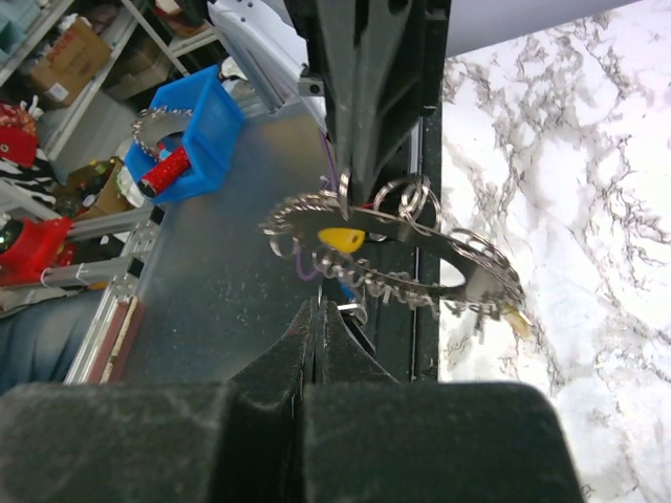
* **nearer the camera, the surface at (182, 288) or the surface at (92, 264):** The surface at (182, 288).
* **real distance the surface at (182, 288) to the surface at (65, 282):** 31.9cm.
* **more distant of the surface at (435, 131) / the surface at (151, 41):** The surface at (151, 41).
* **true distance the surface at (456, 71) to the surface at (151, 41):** 236.0cm.
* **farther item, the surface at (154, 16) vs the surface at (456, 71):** The surface at (154, 16).
